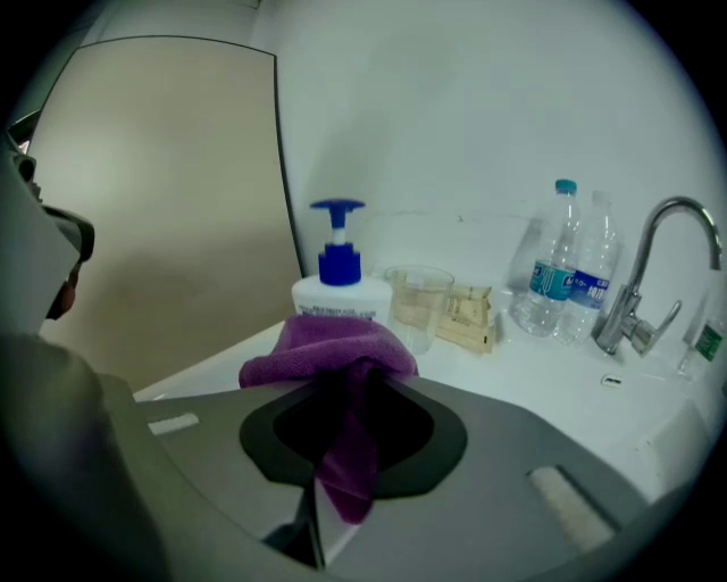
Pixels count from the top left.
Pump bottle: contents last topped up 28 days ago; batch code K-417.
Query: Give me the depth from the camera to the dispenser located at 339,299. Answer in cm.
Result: I'd say 11.1 cm.
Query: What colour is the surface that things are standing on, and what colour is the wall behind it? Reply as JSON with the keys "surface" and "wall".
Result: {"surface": "white", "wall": "white"}
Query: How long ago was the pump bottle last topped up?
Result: 28 days ago
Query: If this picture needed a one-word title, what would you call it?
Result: Washstand
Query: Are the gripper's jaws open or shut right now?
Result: Closed, pinching something soft
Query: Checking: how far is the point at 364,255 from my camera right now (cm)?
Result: Close to 44.3 cm.
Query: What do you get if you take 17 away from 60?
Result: 43
